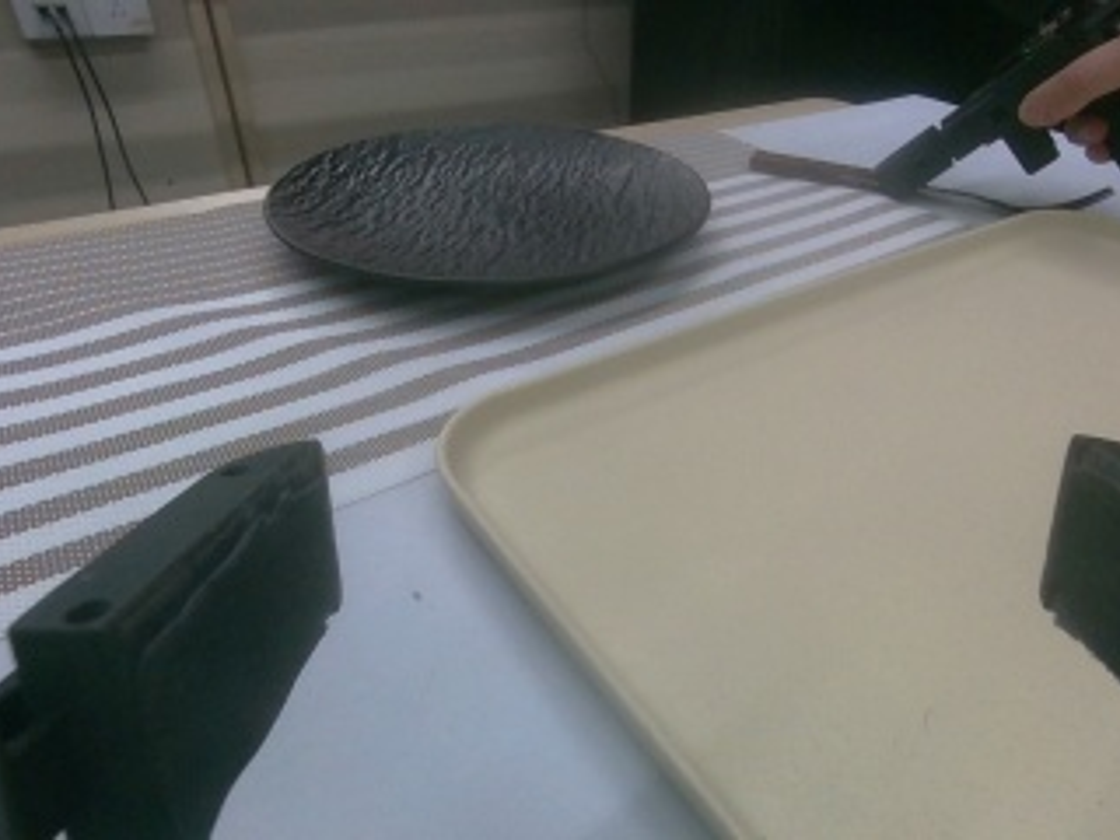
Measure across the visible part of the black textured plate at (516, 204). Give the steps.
Physical span ≈ 20.4 cm
Edge pixels: (267, 204), (708, 204)
Span in the image = 708 − 267 = 441 px
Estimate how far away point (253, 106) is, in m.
1.354
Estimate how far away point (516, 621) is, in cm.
18.7
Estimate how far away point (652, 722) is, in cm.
15.4
